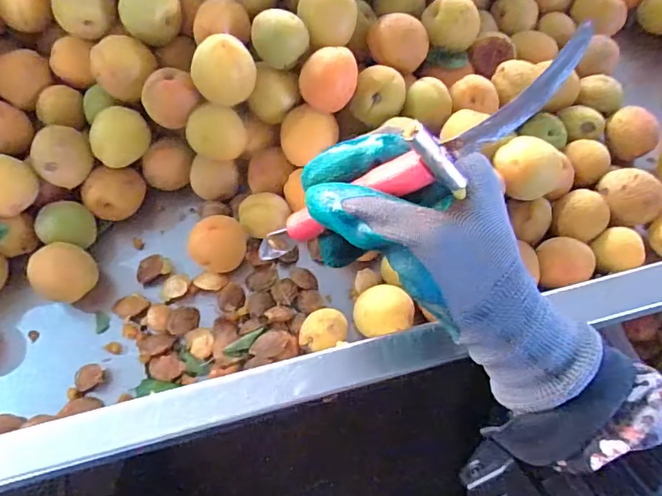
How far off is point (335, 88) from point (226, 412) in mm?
229

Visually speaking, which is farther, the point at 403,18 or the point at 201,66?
the point at 403,18

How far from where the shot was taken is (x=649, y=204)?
14.11 inches

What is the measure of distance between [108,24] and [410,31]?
0.225 meters

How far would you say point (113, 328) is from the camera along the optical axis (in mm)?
360

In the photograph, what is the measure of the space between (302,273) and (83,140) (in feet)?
0.613

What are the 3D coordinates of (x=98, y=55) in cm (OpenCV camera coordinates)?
(-16.2, -13.4, 34.6)

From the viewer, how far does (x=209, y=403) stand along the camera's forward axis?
0.297 meters

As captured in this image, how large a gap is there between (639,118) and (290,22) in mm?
278

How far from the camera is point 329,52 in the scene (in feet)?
1.144

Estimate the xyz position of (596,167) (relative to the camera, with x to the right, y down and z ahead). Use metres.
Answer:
(0.205, -0.062, 0.384)

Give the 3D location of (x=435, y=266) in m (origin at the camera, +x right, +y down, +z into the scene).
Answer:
(0.045, 0.008, 0.215)

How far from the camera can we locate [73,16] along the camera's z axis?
0.364 metres

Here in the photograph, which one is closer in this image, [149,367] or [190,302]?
[149,367]

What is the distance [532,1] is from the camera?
451mm

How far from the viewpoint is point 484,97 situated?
0.379 m

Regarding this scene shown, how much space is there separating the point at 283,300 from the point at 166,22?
0.218 metres

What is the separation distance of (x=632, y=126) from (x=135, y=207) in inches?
15.52

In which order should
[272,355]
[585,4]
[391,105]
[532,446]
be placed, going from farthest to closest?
1. [585,4]
2. [391,105]
3. [272,355]
4. [532,446]

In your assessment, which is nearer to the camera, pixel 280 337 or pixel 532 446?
pixel 532 446

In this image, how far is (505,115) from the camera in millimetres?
196

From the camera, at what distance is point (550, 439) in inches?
9.59

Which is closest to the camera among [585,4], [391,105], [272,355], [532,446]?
[532,446]
